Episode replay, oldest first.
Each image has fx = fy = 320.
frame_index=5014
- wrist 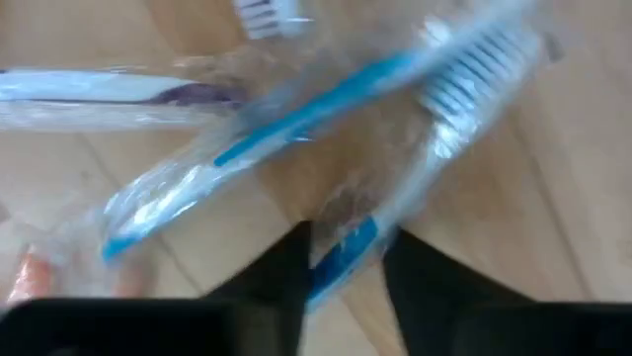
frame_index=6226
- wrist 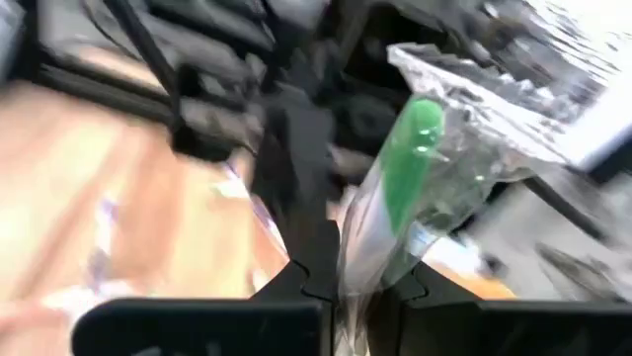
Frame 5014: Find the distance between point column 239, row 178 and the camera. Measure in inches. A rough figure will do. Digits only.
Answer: 3
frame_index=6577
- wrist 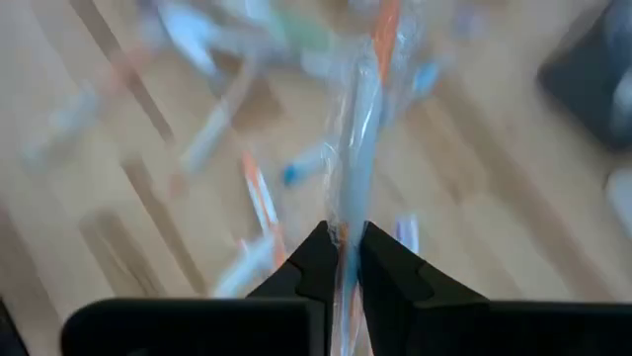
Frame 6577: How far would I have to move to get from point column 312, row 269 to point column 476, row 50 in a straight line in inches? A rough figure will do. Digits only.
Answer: 14
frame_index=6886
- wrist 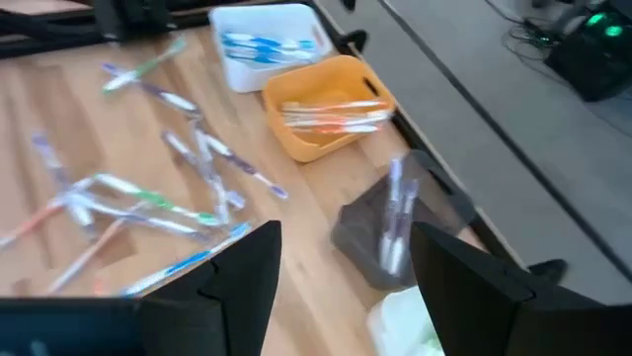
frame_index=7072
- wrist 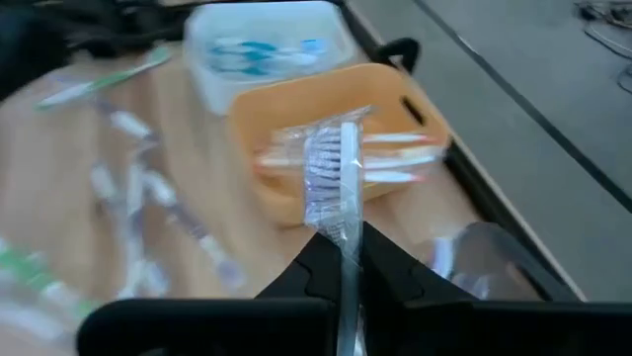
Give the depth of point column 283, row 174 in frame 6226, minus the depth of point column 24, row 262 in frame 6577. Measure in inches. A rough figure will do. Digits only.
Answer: -3
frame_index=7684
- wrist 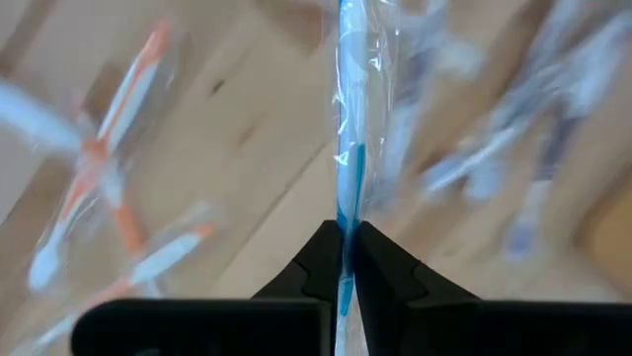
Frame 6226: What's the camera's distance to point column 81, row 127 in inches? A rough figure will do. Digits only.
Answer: 16
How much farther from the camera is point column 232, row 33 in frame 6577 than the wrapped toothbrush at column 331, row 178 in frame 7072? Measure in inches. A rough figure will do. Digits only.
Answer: 7
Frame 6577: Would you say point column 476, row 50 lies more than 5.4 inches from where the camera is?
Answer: yes
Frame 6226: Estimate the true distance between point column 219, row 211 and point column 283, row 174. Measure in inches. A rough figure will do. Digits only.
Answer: 12
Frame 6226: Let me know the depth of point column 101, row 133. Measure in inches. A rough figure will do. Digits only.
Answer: 17
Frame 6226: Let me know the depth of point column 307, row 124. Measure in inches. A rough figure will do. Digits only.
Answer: 6
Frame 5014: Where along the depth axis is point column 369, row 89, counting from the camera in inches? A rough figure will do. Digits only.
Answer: 3
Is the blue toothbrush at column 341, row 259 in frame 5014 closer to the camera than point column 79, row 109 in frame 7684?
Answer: yes
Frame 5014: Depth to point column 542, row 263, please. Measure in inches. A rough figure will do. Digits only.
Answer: 4
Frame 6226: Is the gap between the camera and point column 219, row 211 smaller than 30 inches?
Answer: yes
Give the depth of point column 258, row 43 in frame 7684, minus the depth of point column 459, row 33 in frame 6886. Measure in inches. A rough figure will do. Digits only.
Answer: -88
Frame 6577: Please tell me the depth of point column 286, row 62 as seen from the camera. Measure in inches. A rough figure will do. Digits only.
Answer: 11
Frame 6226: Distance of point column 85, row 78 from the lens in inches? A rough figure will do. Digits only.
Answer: 18
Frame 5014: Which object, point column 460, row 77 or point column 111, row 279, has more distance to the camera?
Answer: point column 111, row 279
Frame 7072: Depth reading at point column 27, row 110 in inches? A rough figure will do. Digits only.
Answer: 16
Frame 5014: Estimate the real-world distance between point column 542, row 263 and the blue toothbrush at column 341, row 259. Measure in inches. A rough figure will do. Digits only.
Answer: 2
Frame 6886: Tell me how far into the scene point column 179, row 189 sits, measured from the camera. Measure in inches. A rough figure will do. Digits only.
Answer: 19
